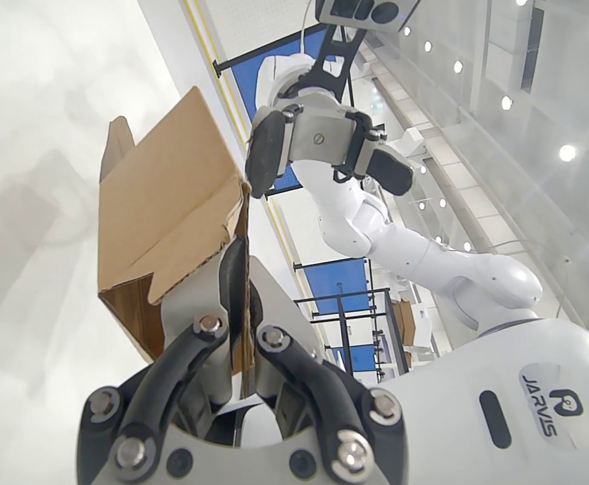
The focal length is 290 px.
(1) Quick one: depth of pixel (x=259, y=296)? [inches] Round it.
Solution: 4 in
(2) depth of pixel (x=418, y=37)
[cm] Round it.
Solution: 605 cm
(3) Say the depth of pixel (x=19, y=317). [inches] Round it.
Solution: 7 in
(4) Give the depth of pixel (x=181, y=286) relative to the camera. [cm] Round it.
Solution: 10 cm
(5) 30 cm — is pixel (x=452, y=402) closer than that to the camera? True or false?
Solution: false
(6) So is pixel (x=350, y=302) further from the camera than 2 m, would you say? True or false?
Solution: true
